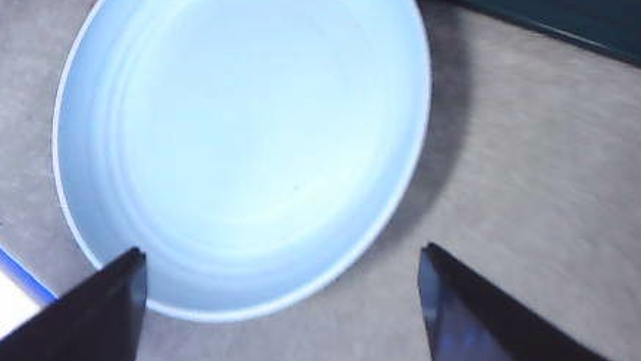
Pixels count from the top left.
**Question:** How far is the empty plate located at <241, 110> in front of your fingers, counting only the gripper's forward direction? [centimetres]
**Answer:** Roughly 19.9 centimetres.

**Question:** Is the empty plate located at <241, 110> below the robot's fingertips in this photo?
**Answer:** No.

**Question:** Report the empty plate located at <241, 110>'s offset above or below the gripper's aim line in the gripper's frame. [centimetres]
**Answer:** 4.7 centimetres down.

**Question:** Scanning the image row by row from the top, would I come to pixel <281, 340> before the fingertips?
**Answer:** No.

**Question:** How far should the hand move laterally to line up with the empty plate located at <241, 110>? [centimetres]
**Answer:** 2.0 centimetres to the left.

